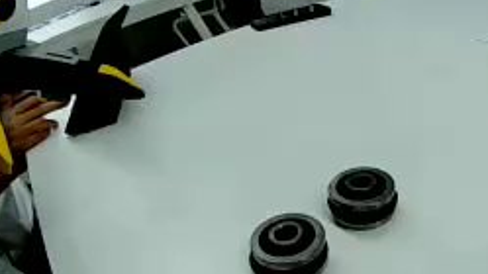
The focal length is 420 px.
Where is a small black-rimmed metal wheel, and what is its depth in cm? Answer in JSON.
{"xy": [287, 245], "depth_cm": 21.5}
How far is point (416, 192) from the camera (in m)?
0.270
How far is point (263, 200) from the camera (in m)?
0.287
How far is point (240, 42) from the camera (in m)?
0.685
